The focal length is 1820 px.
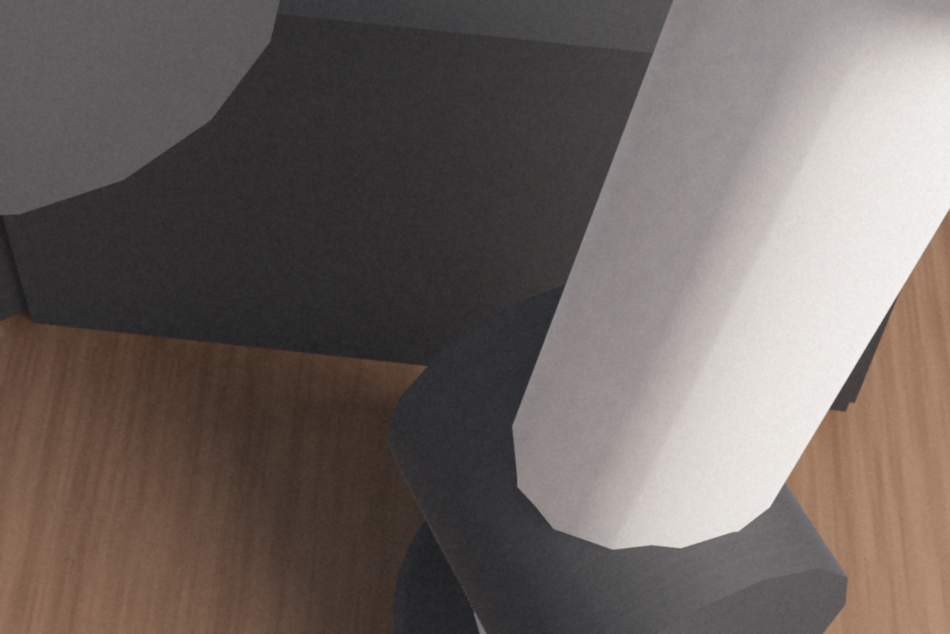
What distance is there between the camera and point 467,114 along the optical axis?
57.5cm

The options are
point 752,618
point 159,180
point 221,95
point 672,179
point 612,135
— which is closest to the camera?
point 221,95

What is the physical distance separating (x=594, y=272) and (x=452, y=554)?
0.417 feet

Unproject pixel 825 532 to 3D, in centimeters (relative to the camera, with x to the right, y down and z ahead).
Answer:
(12.8, 7.9, 66.4)

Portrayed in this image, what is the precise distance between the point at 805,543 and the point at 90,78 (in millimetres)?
253

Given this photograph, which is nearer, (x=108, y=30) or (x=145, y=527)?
(x=108, y=30)

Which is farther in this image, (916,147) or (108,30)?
(916,147)

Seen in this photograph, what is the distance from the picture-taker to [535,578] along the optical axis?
0.504 m

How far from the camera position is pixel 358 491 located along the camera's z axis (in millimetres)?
665

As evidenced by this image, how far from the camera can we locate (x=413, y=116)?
0.579 meters

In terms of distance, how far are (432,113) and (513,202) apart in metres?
0.049

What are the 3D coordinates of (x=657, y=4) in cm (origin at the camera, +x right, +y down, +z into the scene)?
(5.6, -9.6, 55.6)

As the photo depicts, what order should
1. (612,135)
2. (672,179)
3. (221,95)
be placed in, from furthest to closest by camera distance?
(612,135)
(672,179)
(221,95)

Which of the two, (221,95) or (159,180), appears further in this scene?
(159,180)

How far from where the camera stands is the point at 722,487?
470mm

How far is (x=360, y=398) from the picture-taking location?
688 millimetres

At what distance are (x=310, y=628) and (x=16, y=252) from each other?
174mm

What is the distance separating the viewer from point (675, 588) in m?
0.484

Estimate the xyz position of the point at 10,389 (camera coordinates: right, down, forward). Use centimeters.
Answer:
(-17.4, 2.7, 68.3)

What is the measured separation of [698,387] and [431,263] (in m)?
0.220

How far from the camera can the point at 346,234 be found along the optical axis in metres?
0.634

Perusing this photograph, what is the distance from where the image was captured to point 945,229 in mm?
746

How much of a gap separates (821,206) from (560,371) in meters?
0.107
